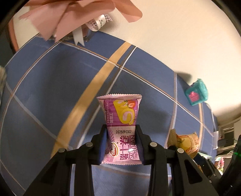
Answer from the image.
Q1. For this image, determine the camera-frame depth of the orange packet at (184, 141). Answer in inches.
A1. Maybe 4.3 inches.

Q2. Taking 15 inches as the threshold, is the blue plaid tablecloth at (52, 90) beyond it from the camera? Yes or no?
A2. no

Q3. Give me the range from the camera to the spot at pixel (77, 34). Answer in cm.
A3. Estimated at 17.6 centimeters.

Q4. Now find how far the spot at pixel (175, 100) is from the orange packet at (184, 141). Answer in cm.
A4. The distance is about 18.7 centimeters.

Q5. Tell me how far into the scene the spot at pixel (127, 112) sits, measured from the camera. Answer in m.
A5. 0.109 meters or so.

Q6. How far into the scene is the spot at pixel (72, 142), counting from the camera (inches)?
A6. Close to 5.6 inches.

